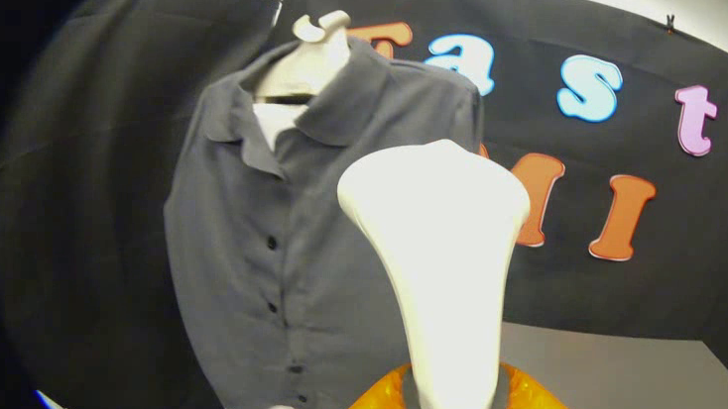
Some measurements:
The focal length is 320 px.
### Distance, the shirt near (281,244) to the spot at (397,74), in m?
0.265

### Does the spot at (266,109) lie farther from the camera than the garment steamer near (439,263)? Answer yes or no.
Yes

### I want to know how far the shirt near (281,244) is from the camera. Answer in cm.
39.0

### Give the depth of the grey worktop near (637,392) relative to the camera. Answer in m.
0.261

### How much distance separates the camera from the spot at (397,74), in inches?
13.0

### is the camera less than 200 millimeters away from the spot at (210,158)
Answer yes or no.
No

